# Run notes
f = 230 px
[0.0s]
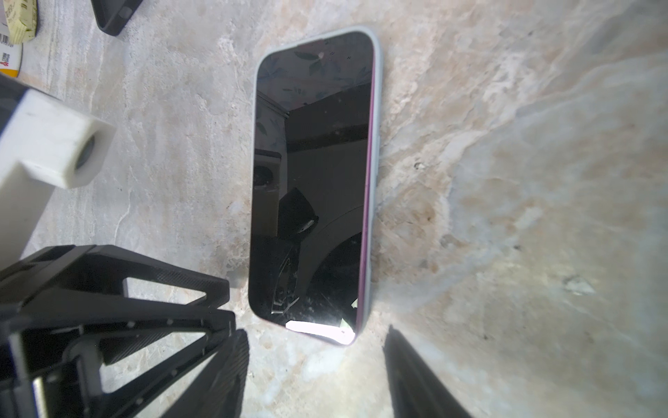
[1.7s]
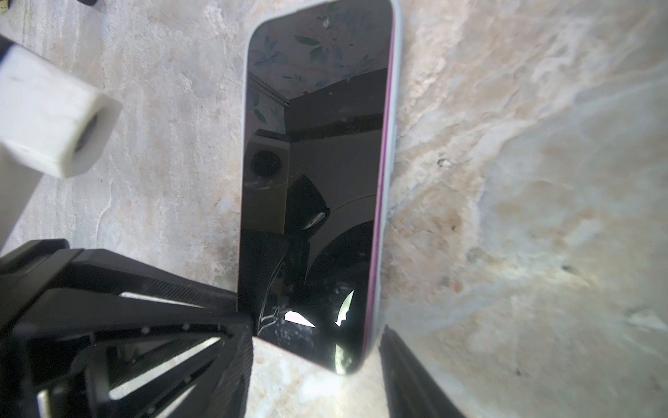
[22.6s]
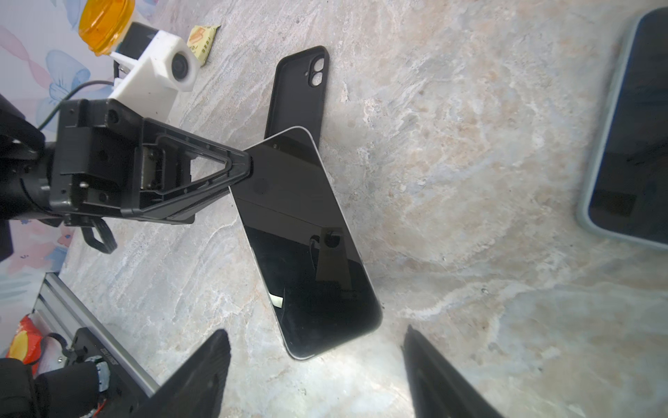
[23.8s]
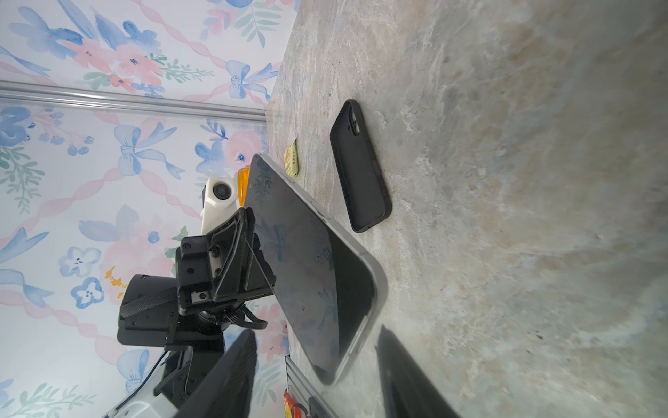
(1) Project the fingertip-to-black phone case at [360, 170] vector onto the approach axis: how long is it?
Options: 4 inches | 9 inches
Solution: 9 inches
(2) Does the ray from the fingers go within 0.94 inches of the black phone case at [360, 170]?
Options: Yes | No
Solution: No
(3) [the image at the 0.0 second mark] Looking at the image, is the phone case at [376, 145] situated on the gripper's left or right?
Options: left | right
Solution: right
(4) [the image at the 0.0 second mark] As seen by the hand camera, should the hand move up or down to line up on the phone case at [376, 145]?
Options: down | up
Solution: up
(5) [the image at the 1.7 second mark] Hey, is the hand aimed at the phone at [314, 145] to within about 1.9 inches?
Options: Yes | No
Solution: No
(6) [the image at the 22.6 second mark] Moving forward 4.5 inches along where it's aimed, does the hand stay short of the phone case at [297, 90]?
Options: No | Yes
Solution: Yes
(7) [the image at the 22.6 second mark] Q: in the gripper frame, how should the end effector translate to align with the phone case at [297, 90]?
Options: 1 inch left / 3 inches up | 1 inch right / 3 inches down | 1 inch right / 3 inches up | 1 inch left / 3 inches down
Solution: 1 inch left / 3 inches up
